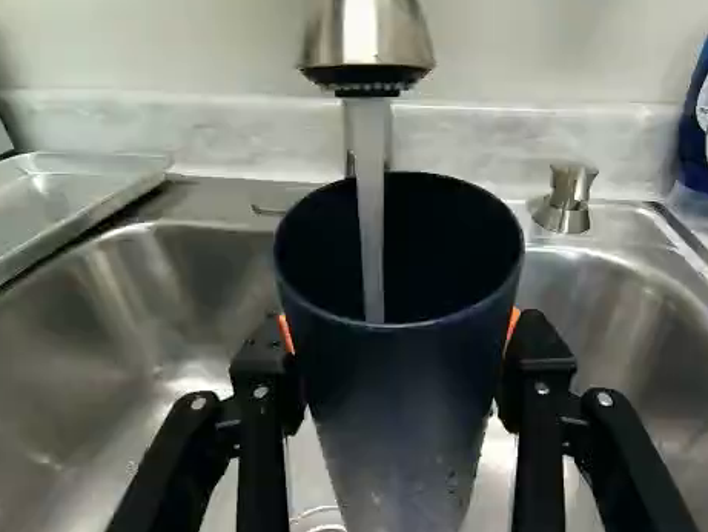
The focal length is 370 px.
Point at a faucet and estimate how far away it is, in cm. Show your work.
Position in the image: (562, 209)
Endpoints: (559, 233), (567, 164)
Span in pixels = √((567 − 559)² + (233 − 164)²) = 69 px
Physical span ≈ 6.5 cm
Depth = focal length × physical span ÷ span in pixels = 370 × 6.5 ÷ 69 = 34.9 cm
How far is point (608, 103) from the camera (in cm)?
39.9
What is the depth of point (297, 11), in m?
0.40
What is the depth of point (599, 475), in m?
0.11
